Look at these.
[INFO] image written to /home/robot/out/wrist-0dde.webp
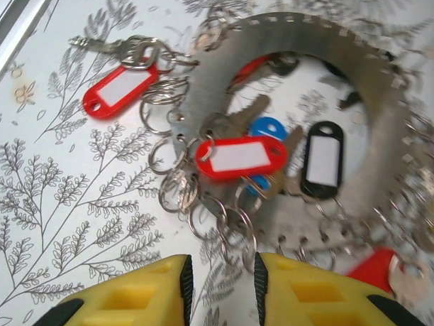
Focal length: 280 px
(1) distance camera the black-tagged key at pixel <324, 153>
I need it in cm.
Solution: 15.5 centimetres
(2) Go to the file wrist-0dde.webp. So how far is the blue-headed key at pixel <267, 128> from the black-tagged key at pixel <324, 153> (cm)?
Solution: 3.5 centimetres
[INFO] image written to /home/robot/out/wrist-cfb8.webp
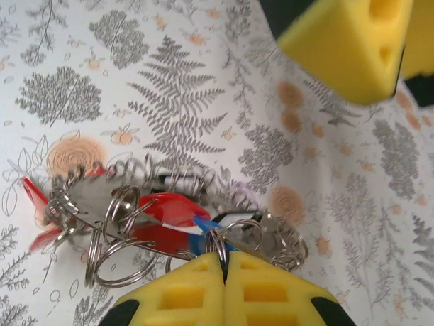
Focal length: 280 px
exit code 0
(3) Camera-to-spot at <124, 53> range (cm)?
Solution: 27.5 centimetres
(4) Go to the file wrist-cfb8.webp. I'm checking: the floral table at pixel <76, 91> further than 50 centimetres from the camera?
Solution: No
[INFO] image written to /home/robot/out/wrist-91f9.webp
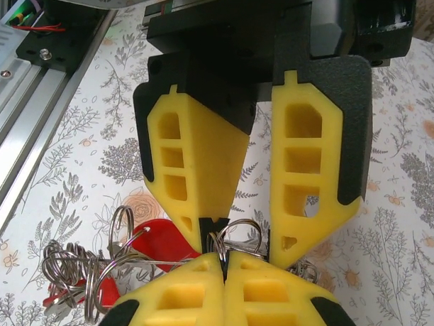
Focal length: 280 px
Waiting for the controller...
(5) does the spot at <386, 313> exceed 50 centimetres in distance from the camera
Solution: No
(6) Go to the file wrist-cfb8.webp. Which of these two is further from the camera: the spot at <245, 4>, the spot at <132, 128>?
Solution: The spot at <245, 4>
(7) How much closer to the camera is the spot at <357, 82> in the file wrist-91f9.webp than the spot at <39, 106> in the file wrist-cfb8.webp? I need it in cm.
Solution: 15.4 centimetres
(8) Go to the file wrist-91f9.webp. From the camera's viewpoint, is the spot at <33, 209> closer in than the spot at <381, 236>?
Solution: Yes
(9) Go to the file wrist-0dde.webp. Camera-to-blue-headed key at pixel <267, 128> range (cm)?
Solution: 15.8 centimetres
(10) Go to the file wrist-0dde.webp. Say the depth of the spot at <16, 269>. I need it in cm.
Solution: 13.9 centimetres
